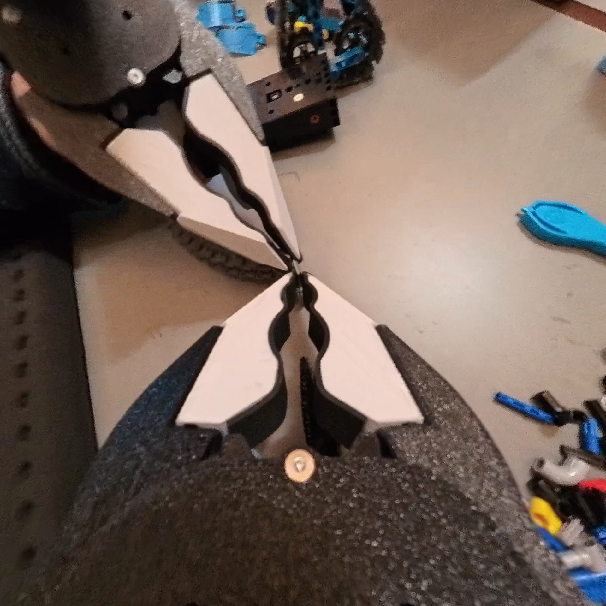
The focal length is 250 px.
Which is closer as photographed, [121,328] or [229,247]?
[229,247]

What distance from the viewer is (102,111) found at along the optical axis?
11.6 centimetres

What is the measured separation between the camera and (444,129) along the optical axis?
21.1 cm

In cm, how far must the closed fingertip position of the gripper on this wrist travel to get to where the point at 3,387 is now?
21.5

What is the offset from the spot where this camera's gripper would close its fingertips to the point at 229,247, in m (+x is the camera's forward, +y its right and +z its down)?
(-0.013, -0.039, -0.015)

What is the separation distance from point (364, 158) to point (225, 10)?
306 mm

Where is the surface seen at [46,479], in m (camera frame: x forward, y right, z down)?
(0.146, -0.147, 0.101)

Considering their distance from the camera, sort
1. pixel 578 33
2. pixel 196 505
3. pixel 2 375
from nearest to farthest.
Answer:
pixel 196 505
pixel 2 375
pixel 578 33

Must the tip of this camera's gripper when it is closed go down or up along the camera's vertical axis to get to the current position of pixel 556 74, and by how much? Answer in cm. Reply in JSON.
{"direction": "up", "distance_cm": 17.3}

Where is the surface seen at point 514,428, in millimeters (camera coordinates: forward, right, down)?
(132, 110, 65)

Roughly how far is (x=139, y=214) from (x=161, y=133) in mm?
144

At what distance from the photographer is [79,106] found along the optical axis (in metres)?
0.110

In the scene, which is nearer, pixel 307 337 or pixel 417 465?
pixel 417 465

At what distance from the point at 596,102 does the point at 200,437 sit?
1.104 ft

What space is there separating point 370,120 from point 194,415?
0.268 metres

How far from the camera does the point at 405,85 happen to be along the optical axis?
0.237 m

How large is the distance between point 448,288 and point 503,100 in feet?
0.591

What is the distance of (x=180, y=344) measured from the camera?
0.601ft

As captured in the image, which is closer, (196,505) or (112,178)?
(196,505)

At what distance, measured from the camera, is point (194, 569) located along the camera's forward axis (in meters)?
0.039

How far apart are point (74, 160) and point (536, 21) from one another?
39.4 centimetres

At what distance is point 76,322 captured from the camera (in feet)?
0.659

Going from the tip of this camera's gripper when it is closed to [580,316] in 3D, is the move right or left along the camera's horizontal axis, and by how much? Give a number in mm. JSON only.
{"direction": "right", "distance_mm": 159}

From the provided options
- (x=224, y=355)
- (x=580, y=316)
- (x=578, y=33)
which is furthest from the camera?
(x=578, y=33)

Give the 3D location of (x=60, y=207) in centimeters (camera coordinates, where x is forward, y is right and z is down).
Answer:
(22.8, -21.7, -8.6)

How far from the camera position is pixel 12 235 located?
0.225m

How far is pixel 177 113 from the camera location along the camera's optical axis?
0.448ft
